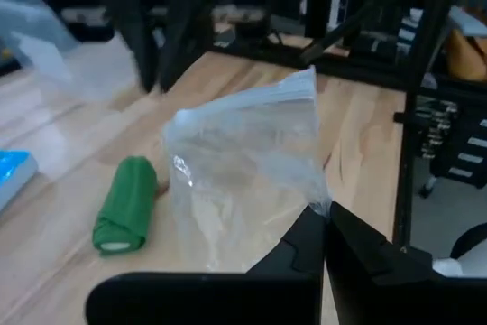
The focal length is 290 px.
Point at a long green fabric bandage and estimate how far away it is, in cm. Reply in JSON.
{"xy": [124, 218], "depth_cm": 29.1}
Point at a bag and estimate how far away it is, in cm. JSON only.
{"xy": [486, 59], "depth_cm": 118.3}
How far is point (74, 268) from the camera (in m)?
0.286
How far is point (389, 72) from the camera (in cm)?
60.7
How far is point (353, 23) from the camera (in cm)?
54.0
